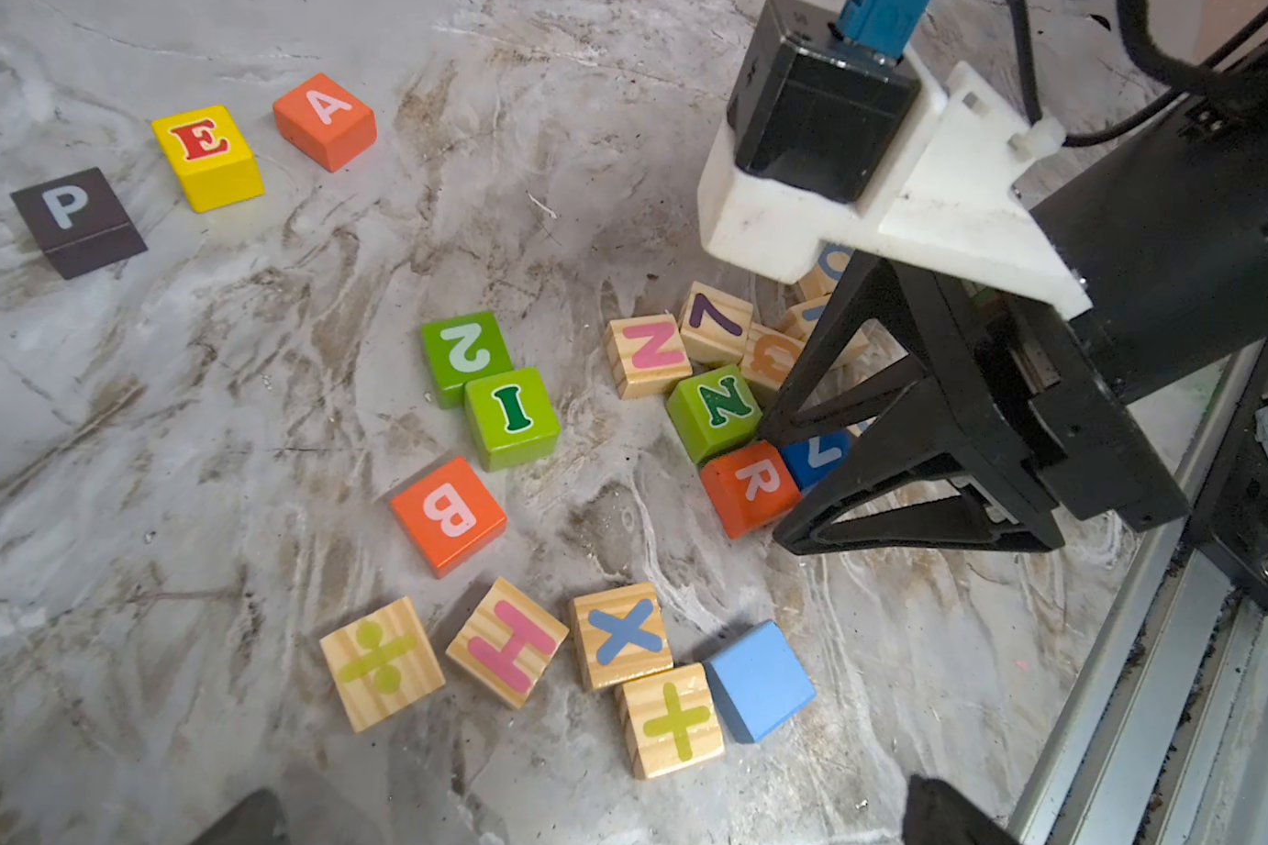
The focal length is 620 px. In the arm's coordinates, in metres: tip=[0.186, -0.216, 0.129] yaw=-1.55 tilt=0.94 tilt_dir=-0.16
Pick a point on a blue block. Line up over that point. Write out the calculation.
Blue block: pixel (762, 687)
Where the gripper would land: (519, 799)
Offset right in the image: about 0.083 m
Offset up in the image: about 0.032 m
Image right, in the arm's axes = (cos(yaw), sin(yaw)) = (cos(-1.55), sin(-1.55)) = (0.021, -1.000)
Image up, in the arm's axes = (-sin(yaw), cos(yaw)) = (1.000, 0.021)
Move = offset right * image right + offset up * image up = 0.083 * (0.021, -1.000) + 0.032 * (1.000, 0.021) = (0.034, -0.082) m
New position = tip + move = (0.186, -0.216) + (0.034, -0.082) = (0.220, -0.298) m
Distance to move = sqrt(0.034^2 + (-0.082)^2) = 0.089 m
Lined up before moving (within 0.02 m)? 0.089 >= 0.02, so no
